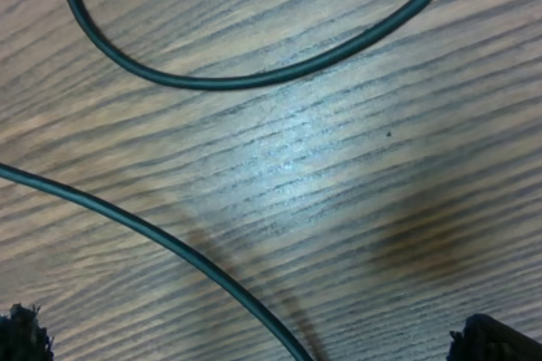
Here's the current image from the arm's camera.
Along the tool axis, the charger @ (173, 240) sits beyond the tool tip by 4.6 centimeters.
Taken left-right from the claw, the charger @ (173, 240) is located 2.8 centimeters to the left.
